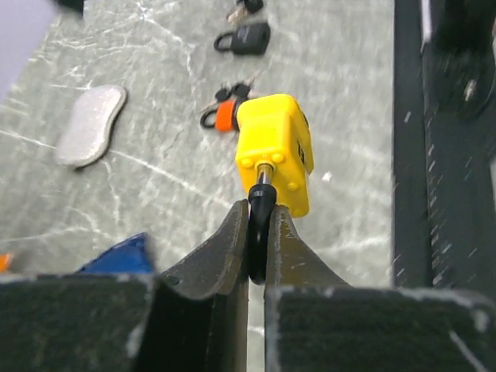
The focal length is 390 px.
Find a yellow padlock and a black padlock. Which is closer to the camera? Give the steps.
Yellow padlock: pixel (275, 139), depth: about 15.1 cm
Black padlock: pixel (249, 39), depth: about 56.4 cm
Depths: 15.1 < 56.4
Answer: yellow padlock
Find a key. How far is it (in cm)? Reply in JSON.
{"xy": [249, 3], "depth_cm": 61.6}
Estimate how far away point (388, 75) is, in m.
0.493
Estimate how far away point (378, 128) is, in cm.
45.8
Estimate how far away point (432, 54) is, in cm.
48.0
